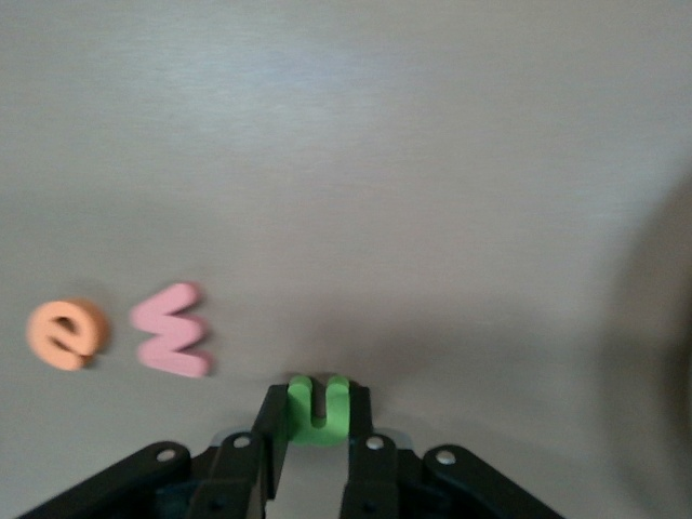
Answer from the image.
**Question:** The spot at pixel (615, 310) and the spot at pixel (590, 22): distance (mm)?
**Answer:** Around 102 mm

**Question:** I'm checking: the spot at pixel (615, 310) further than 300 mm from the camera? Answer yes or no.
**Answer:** No

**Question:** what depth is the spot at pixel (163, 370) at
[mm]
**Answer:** Around 164 mm

